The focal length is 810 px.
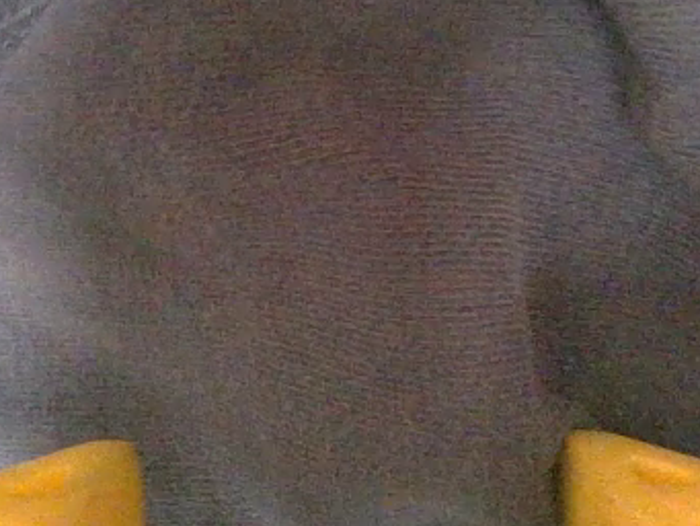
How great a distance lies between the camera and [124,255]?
101mm

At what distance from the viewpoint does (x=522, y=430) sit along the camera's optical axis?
0.297 ft

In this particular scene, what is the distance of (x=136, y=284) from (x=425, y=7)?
4.9 cm

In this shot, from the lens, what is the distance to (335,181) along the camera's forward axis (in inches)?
3.87

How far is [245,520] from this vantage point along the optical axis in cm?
10.4

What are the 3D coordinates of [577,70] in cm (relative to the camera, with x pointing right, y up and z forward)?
(2.6, 2.2, 9.2)

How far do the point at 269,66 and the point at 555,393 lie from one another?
51 mm

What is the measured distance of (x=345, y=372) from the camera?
0.10 meters

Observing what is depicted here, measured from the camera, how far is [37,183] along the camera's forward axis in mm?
101

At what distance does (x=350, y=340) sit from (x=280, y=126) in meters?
0.03

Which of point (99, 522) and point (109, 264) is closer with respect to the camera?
point (99, 522)

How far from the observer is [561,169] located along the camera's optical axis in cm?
9.2

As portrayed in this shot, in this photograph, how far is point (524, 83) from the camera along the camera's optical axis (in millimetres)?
94

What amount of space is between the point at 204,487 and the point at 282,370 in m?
0.02

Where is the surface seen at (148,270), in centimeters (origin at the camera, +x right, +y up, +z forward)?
(-2.5, -0.1, 10.1)

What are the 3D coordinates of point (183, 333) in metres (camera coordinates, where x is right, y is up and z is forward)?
(-0.021, -0.009, 0.102)

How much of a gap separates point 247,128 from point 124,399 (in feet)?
0.13

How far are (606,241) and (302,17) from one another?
0.04 meters

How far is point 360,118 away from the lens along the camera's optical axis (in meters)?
0.10
